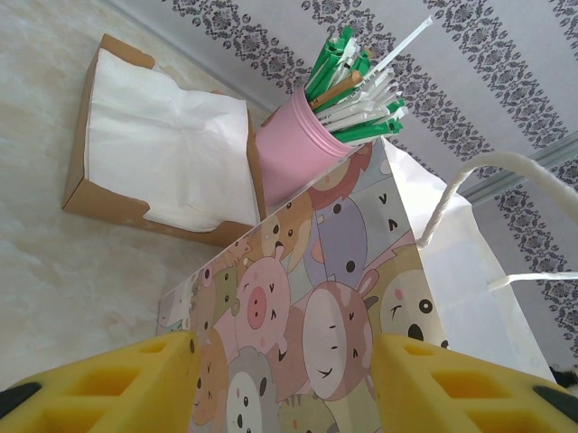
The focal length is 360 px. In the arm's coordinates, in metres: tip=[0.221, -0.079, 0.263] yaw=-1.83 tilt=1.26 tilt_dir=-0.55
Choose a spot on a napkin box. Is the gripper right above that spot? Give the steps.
Napkin box: at (85, 198)
Going straight down, the gripper lands: below the picture
Error right in the picture ≈ -0.042 m
Error up in the picture ≈ 0.180 m
Picture right, in the arm's axes = (cos(yaw), sin(yaw)) = (cos(-1.83), sin(-1.83)) = (-0.256, -0.967)
Picture up, in the arm's axes = (-sin(yaw), cos(yaw)) = (0.967, -0.256)
Move = error right * picture right + error up * picture up = -0.042 * (-0.256, -0.967) + 0.180 * (0.967, -0.256) = (0.185, -0.005) m
Target = tip + move = (0.221, -0.079) + (0.185, -0.005) = (0.406, -0.084) m
Length of the move = sqrt(0.185^2 + (-0.005)^2) = 0.185 m
Lined up (within 0.02 m)? 0.185 >= 0.02, so no
